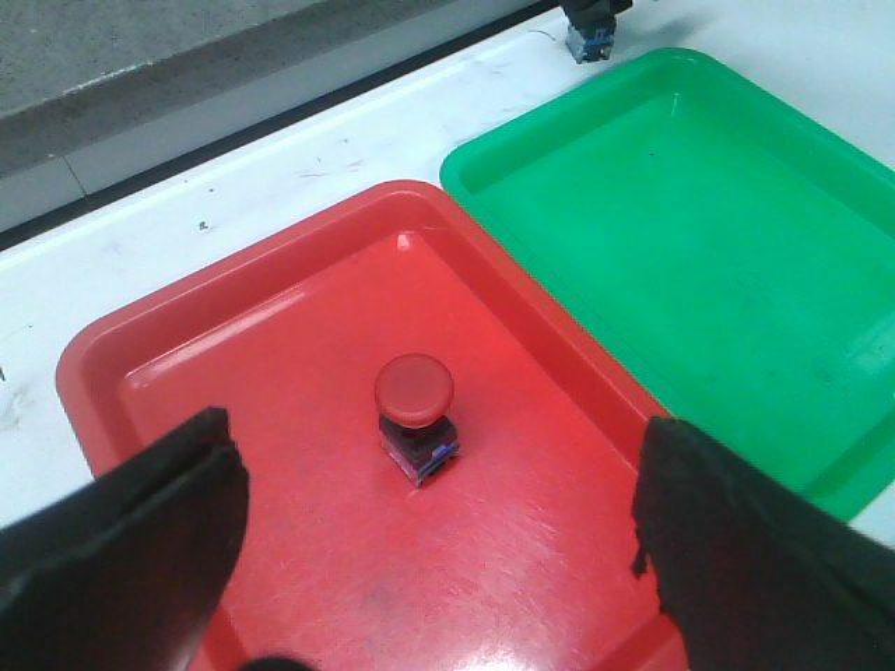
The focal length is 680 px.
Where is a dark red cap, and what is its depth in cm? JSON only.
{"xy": [414, 385], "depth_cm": 31.9}
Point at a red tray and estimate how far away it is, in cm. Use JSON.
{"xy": [485, 569], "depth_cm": 34.6}
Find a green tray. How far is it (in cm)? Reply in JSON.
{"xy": [704, 227], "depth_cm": 48.2}
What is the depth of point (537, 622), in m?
0.331
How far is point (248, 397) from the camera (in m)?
0.406
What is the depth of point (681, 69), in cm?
55.7
